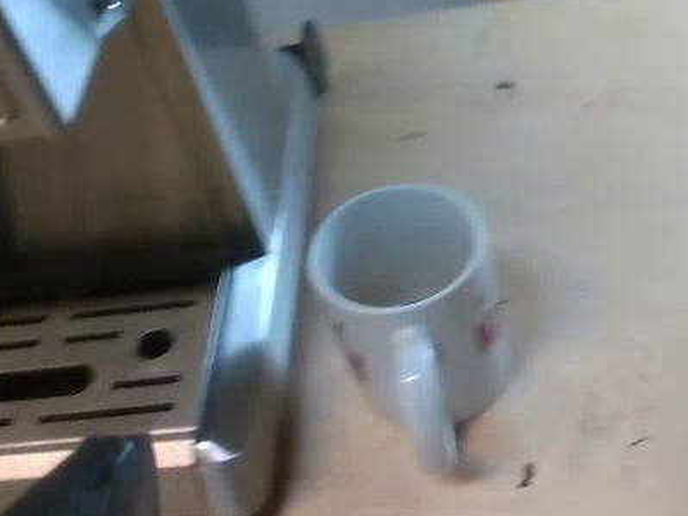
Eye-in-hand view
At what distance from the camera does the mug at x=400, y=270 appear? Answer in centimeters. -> 52.8 cm
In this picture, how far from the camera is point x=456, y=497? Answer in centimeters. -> 48.8 cm
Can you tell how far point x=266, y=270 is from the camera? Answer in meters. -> 0.546 m
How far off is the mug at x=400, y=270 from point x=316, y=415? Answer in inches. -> 3.4 in
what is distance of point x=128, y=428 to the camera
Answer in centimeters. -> 48.7 cm
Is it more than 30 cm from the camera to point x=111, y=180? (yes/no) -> yes
